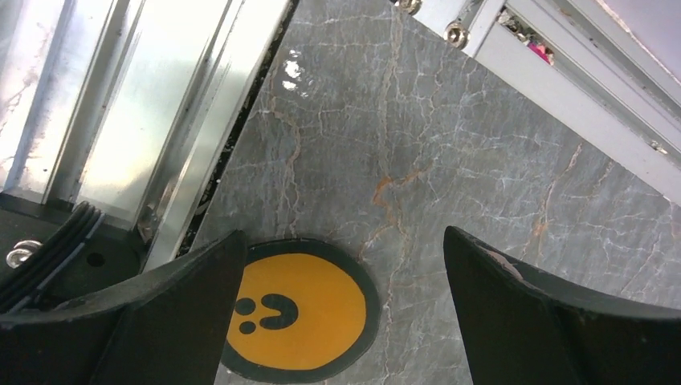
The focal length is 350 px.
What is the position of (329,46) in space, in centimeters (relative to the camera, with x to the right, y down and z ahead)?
(-0.6, -5.8, 13.5)

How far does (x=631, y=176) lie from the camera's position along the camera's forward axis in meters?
0.201

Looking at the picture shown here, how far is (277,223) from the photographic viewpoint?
0.154 m

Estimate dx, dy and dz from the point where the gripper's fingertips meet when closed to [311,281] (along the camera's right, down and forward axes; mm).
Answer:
(-14, 24, 17)

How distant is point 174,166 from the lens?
0.441ft

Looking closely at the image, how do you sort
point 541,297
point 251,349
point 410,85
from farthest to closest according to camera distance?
1. point 251,349
2. point 410,85
3. point 541,297

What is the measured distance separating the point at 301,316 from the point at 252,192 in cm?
6.8

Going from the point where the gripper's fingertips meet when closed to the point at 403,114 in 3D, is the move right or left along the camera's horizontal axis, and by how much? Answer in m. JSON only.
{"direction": "right", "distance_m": 0.027}

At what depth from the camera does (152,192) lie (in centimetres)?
13.5

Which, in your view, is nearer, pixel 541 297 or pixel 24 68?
pixel 541 297

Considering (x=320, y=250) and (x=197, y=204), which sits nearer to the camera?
(x=197, y=204)

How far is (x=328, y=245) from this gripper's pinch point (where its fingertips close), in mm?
16

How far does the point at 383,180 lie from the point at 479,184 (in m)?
0.052

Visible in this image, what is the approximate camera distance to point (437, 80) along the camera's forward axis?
0.496ft

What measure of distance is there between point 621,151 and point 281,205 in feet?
0.671

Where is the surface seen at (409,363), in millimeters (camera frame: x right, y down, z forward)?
(37, 100, 203)

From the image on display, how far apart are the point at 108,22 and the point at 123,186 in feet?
0.187

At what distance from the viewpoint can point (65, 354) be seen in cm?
5.6

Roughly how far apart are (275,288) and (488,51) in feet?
0.504

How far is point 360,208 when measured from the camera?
6.38 inches

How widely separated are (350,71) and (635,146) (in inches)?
7.43

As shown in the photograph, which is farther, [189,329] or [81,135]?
[81,135]

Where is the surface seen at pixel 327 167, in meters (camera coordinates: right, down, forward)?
(-0.008, -0.012, 0.151)

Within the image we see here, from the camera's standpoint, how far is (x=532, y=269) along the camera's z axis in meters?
0.099

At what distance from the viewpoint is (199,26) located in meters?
0.121

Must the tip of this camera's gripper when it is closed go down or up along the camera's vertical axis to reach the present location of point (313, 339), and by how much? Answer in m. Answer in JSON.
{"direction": "down", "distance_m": 0.056}

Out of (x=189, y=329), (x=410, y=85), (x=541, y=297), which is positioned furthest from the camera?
(x=410, y=85)
